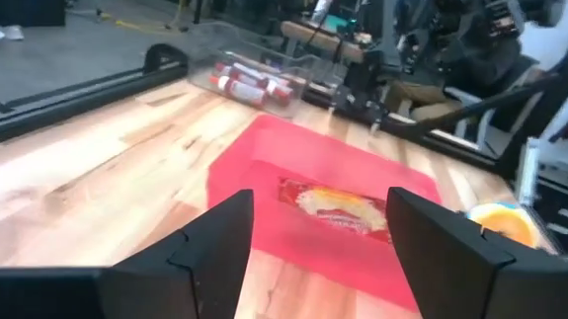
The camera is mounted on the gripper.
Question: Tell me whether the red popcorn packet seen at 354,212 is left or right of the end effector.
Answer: Right.

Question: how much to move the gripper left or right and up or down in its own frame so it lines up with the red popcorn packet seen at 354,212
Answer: 2.4 inches to the right / 6.2 inches down.

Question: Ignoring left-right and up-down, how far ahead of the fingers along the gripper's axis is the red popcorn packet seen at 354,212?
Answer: 9.8 inches.

